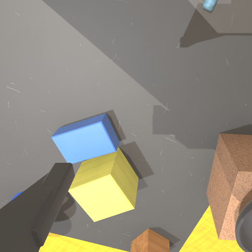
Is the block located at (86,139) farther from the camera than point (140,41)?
yes
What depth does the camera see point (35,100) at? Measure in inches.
10.6 in
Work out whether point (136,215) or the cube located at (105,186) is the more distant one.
point (136,215)
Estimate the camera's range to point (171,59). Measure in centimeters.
22.4 cm
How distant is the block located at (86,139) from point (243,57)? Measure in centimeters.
18.8 cm
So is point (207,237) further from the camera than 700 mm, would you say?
no
